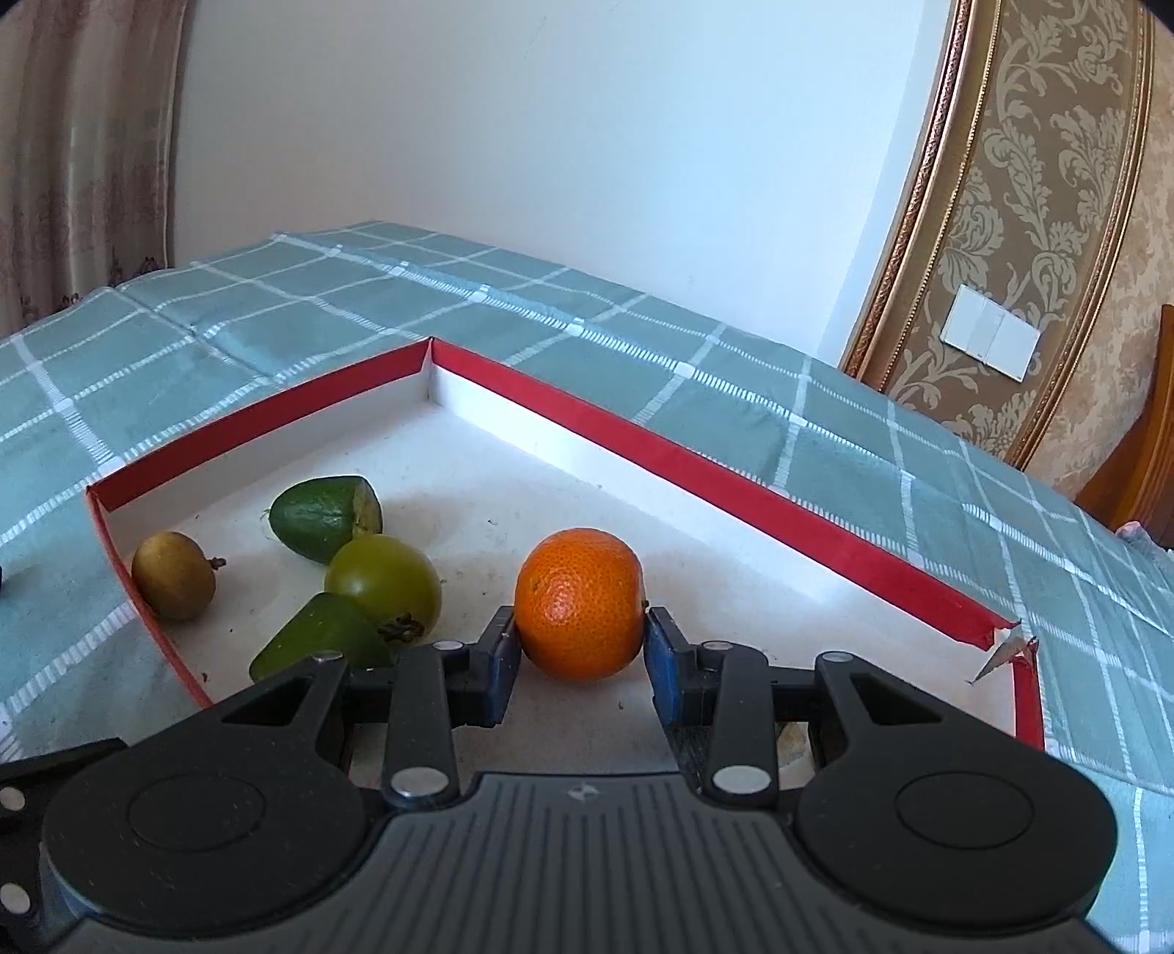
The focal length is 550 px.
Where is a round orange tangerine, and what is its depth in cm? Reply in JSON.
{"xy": [578, 602], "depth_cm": 12.6}
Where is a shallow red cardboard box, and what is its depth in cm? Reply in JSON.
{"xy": [705, 470], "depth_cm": 22.6}
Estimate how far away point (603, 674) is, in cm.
13.0
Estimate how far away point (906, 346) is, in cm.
65.2
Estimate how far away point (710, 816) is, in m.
0.051
